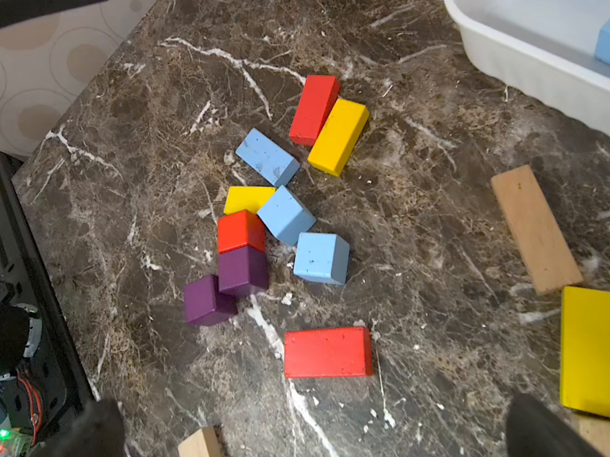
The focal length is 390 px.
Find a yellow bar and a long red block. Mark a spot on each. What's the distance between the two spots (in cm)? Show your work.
Yellow bar: at (348, 116), depth ≈ 33.1 cm
Long red block: at (328, 351), depth ≈ 26.9 cm
Offset across the image ≈ 16.3 cm
Depth offset = 33.1 - 26.9 = 6.2 cm
Distance = √(offset across the image² + depth offset²) = √(16.3² + 6.2²) = 17.4 cm
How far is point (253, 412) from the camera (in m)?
0.292
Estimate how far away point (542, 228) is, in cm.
24.2
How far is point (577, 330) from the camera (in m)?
0.216
